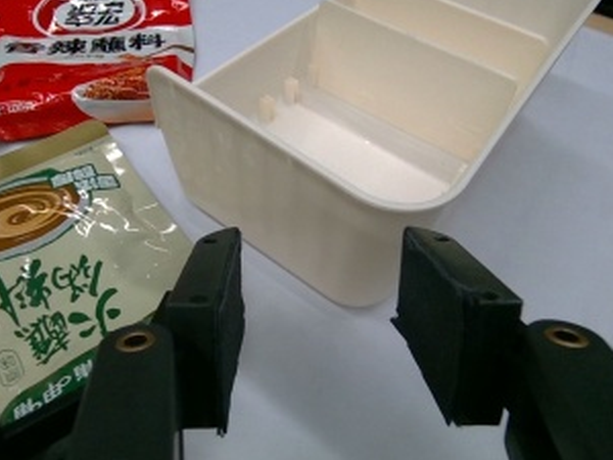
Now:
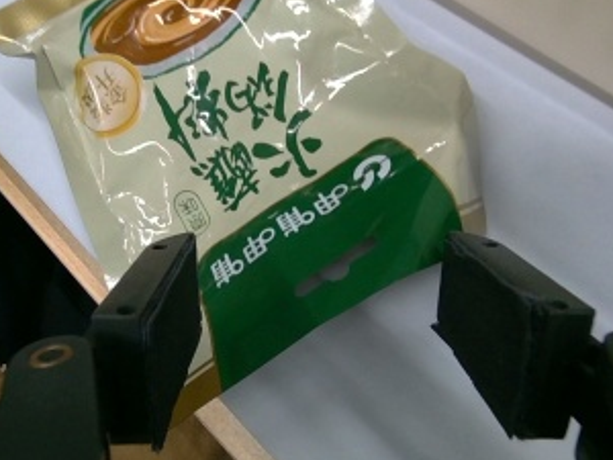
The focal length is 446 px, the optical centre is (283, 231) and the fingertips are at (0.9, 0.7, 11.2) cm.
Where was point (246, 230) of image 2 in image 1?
[50, 378]
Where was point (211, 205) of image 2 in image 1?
[26, 361]
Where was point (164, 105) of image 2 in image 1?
out of view
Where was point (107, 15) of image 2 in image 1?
out of view
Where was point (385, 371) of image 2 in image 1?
out of view
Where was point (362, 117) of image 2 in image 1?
[152, 294]
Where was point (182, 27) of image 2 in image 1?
[25, 227]
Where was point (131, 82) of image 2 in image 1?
out of view
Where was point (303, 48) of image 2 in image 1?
[116, 245]
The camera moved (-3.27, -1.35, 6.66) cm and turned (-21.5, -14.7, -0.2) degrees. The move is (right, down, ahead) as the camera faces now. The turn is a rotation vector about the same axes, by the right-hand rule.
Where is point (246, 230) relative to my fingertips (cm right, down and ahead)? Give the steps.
Match in image 1: (50, 378)
Lens distortion: small
Without the rotation = (50, 378) rotated by (21.5, 14.7, 0.2) degrees = (189, 199)
Parallax in x = 189 - 246 = -57 px
Pixels from centre = 189 - 283 = -94 px
Depth = (focal length × move right - pixels from centre × move ahead) / parallax = (446 × (-3.27) - (-94) × 6.66) / (-57) = (-1458.42 - (-626.04)) / (-57) = -832.38 / (-57) = 14.6 cm
Right of the camera = (x - centre x) × depth / focal length = (246 - 283) × 14.6 / 446 = -1.2 cm
Down from the camera = (y - centre y) × depth / focal length = (230 - 231) × 14.6 / 446 = 0.0 cm
From the fingertips = (right, down, depth) - fingertips = (-1.2, 0.0, 14.6) - (0.9, 0.7, 11.2) = (-2.1, -0.7, 3.4) cm
Between the fingers? no
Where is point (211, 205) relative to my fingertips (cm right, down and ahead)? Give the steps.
Match in image 1: (26, 361)
Lens distortion: small
Without the rotation = (26, 361) rotated by (21.5, 14.7, 0.2) degrees = (168, 184)
Parallax in x = 168 - 211 = -43 px
Pixels from centre = 168 - 283 = -115 px
Depth = (focal length × move right - pixels from centre × move ahead) / parallax = (446 × (-3.27) - (-115) × 6.66) / (-43) = (-1458.42 - (-765.9)) / (-43) = -692.52 / (-43) = 16.1 cm
Right of the camera = (x - centre x) × depth / focal length = (211 - 283) × 16.1 / 446 = -2.6 cm
Down from the camera = (y - centre y) × depth / focal length = (205 - 231) × 16.1 / 446 = -0.9 cm
From the fingertips = (right, down, depth) - fingertips = (-2.6, -0.9, 16.1) - (0.9, 0.7, 11.2) = (-3.5, -1.6, 4.9) cm
Between the fingers? no
